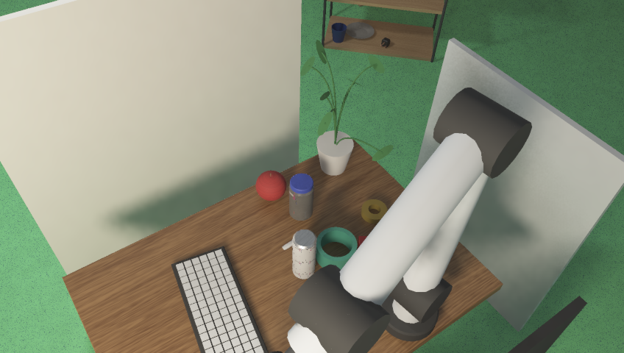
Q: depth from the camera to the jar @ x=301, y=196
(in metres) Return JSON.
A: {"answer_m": 1.31}
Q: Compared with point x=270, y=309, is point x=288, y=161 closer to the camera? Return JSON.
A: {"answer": false}
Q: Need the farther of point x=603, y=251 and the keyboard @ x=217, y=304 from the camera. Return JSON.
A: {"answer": "point x=603, y=251"}
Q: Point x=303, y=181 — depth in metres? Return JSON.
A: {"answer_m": 1.31}
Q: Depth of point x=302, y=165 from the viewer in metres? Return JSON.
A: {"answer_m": 1.51}
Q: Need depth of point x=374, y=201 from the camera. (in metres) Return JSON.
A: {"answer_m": 1.41}
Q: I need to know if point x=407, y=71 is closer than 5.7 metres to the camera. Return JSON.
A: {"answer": true}
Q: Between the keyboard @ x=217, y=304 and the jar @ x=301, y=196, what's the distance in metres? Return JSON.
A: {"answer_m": 0.32}
